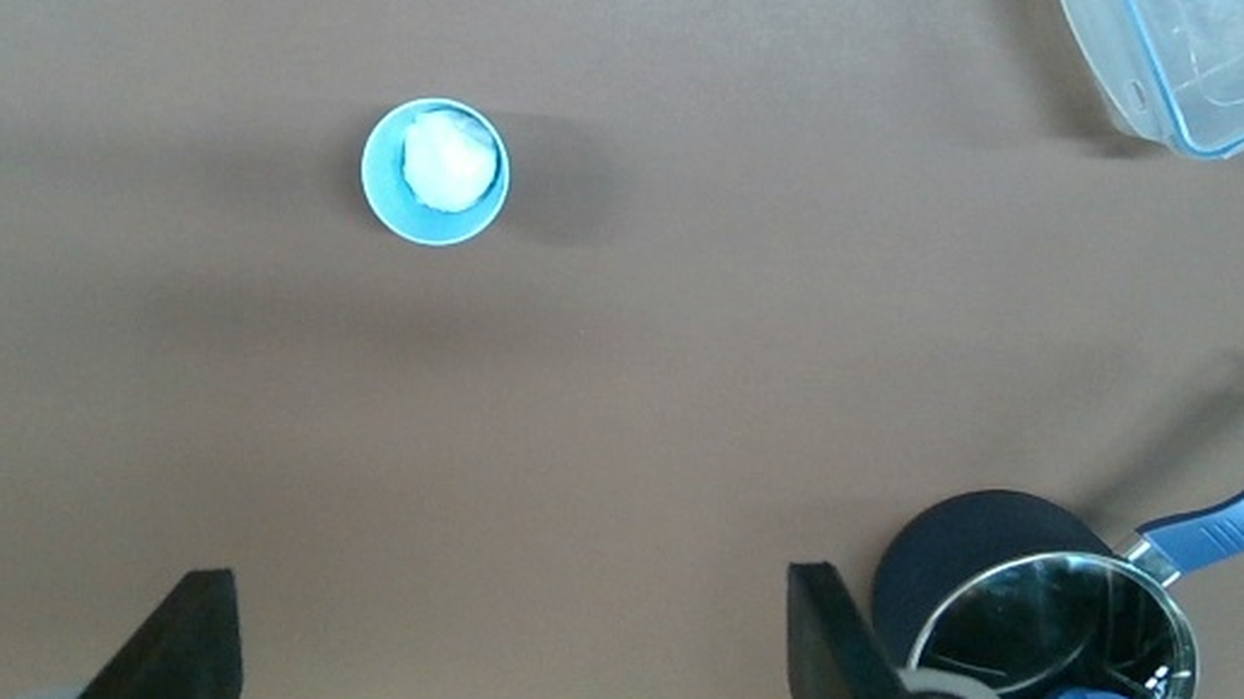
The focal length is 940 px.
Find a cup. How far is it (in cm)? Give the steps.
Location: (403, 210)
Opposite edges: (362, 172), (507, 172)
Span in pixels = 507 - 362 = 145 px
Real span ≈ 8.3 cm
Distance = focal length * real span / span in pixels = 940 * 8.3 / 145 = 53.8 cm
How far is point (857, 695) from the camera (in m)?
0.113
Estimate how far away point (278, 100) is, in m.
0.559
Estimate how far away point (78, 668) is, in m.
0.638
